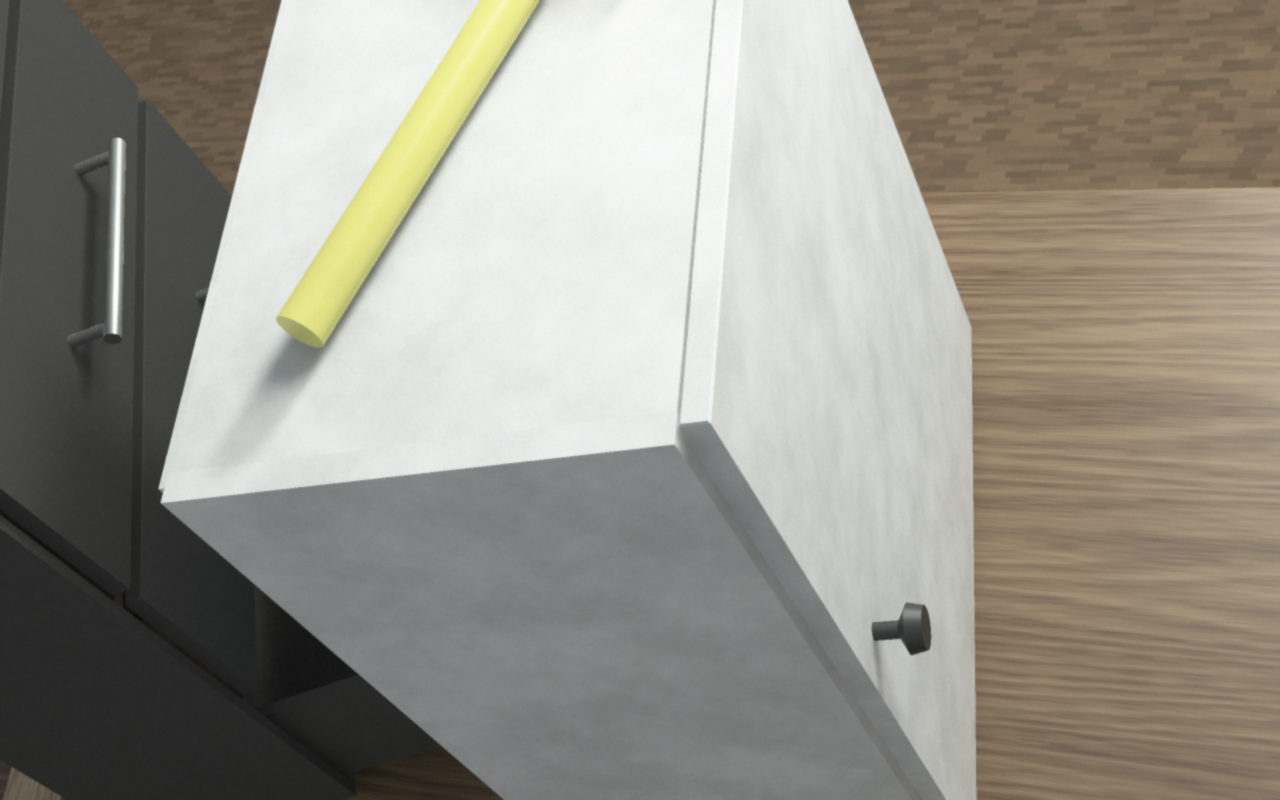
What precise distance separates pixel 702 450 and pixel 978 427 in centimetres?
59.9

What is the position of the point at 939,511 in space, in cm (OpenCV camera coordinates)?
(19.1, 7.1, 118.5)

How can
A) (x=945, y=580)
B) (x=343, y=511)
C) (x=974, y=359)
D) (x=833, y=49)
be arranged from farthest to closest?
1. (x=974, y=359)
2. (x=945, y=580)
3. (x=833, y=49)
4. (x=343, y=511)

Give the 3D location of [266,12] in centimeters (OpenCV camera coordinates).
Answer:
(-68.8, -71.4, 342.5)

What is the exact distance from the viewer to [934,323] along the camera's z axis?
1.24m

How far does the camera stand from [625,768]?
1078mm

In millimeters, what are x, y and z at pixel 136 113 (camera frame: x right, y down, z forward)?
(-367, -209, 1357)

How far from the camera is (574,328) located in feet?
2.66

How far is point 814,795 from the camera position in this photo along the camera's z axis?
1.09m

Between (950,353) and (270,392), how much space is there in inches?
22.79

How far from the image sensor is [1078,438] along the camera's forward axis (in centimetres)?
130.3

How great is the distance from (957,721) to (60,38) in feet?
2.48

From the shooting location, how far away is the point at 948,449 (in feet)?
4.06

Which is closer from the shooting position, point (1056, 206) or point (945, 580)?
point (945, 580)

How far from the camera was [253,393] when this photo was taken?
2.813 feet

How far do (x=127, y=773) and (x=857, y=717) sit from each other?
21.97 inches

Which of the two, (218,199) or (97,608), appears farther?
(218,199)

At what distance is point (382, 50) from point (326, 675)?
60.8 centimetres

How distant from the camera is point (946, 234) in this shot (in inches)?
56.54

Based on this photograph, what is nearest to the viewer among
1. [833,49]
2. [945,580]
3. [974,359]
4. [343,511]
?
[343,511]

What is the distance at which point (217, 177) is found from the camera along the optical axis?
3.23 meters

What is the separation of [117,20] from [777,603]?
3.02m
